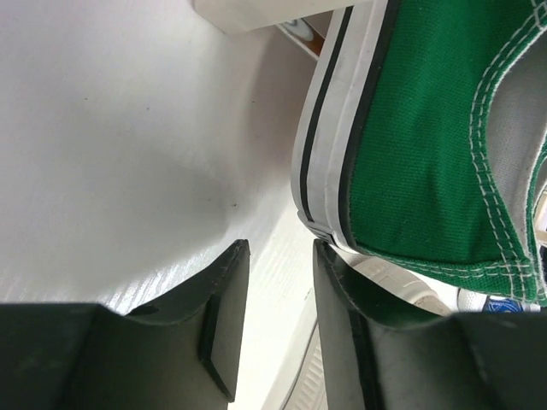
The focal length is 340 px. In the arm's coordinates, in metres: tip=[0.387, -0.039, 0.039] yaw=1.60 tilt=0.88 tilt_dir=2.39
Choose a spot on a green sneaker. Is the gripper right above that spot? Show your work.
Green sneaker: at (420, 151)
Spot straight below the gripper: (249, 233)
Offset right in the picture: about 0.005 m
Offset up in the picture: about 0.048 m
Picture right, in the arm's axes = (cos(yaw), sin(yaw)) = (cos(1.60), sin(1.60)) = (-0.029, 1.000)
Picture up, in the arm's axes = (-sin(yaw), cos(yaw)) = (-1.000, -0.029)
Move = offset right * picture right + offset up * picture up = 0.005 * (-0.029, 1.000) + 0.048 * (-1.000, -0.029) = (-0.048, 0.004) m
Target = tip + move = (0.387, -0.039) + (-0.048, 0.004) = (0.339, -0.035) m
Distance to move = sqrt((-0.048)^2 + 0.004^2) = 0.048 m
Lined up (within 0.02 m)? 0.048 >= 0.02, so no
